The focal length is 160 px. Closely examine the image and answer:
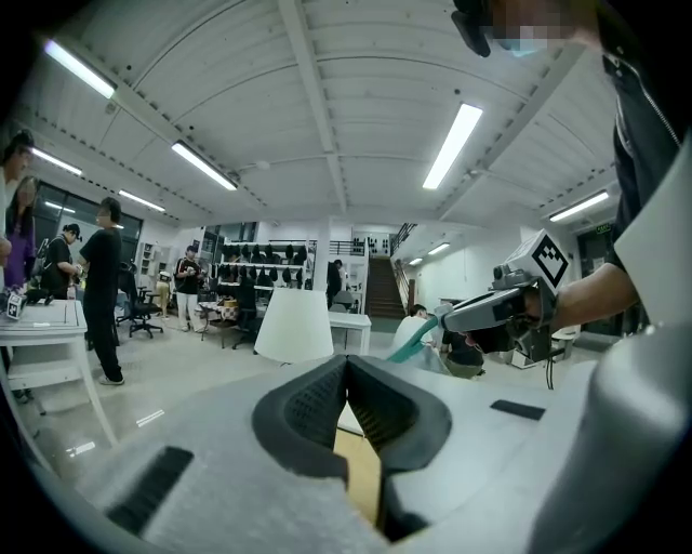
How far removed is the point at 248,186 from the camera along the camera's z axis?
2.75m

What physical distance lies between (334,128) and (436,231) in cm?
383.8

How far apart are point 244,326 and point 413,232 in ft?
14.68

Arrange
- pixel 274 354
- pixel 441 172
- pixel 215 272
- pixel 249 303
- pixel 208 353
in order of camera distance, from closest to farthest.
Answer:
pixel 274 354, pixel 441 172, pixel 208 353, pixel 249 303, pixel 215 272

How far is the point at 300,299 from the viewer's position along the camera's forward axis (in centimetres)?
38.7

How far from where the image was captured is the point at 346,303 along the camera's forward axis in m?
3.53

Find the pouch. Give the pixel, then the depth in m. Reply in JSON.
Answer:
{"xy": [415, 338], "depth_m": 0.223}

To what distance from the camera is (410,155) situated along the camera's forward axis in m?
1.85

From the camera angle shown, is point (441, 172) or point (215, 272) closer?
point (441, 172)

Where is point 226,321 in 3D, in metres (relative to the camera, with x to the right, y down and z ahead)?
(-1.997, 0.772, 2.324)

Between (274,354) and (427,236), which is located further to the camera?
(427,236)

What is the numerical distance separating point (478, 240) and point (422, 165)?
2.75m

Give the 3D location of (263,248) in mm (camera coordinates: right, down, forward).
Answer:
(-1609, -535, 2957)

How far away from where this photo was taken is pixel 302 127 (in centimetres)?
153.3

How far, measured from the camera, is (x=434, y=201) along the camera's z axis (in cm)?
288.6

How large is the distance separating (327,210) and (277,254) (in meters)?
1.44

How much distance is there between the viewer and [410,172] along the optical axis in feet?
7.21

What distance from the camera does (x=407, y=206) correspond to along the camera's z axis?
3.23 metres
